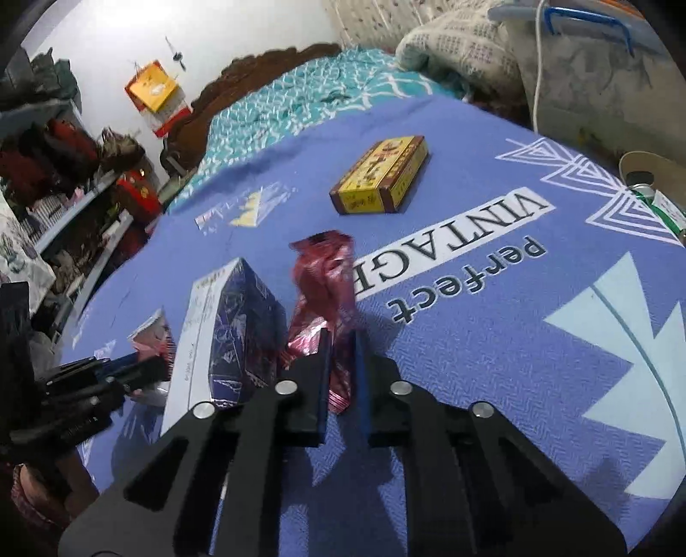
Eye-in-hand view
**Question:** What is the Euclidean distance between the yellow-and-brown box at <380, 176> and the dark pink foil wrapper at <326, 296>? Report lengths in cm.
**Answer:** Around 13.3 cm

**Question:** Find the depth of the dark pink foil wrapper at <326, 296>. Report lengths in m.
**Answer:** Around 0.117 m

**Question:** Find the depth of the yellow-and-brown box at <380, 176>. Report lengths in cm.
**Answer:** Around 20.6 cm

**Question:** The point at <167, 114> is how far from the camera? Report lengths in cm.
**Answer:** Around 152.5 cm

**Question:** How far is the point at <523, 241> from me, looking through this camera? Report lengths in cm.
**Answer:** Around 13.6 cm

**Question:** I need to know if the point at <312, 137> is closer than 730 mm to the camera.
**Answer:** Yes

